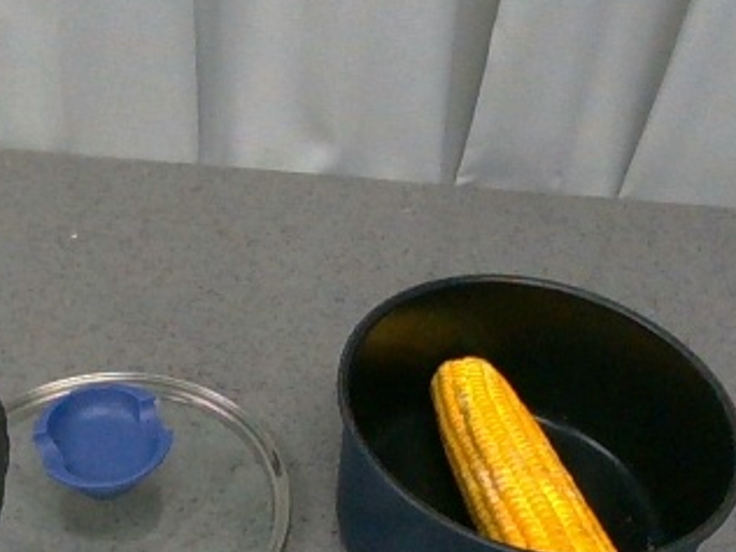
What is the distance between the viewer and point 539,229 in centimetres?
68.0

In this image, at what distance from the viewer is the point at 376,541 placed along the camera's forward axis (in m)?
0.387

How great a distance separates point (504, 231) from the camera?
2.215 feet

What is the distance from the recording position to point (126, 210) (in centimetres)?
64.5

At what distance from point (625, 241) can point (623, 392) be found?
0.767 feet

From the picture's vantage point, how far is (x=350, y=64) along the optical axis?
2.152 feet

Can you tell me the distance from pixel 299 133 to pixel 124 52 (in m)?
0.142

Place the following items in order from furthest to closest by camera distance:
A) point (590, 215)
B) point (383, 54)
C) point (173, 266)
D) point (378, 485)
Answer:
point (590, 215) > point (383, 54) > point (173, 266) > point (378, 485)

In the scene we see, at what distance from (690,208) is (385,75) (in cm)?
25.9

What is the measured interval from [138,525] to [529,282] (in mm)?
221

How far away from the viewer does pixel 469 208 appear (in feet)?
2.277

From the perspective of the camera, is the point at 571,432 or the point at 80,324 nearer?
the point at 571,432

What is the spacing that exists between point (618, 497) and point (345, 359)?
0.162 m

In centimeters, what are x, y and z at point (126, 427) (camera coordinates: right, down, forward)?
(-10.8, 6.7, 41.1)

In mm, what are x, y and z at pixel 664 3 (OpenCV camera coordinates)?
(205, -189, 650)

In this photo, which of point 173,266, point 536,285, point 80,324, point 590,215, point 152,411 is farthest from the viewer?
point 590,215

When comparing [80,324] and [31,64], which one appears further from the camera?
[31,64]

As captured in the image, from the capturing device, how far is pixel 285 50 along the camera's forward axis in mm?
663

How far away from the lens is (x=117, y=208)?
64.7 centimetres

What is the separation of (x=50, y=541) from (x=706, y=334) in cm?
41.2

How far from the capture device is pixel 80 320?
547mm

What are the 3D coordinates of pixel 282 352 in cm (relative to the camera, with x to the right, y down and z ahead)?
(-5.0, 4.4, 54.2)

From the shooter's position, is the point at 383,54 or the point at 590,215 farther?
the point at 590,215
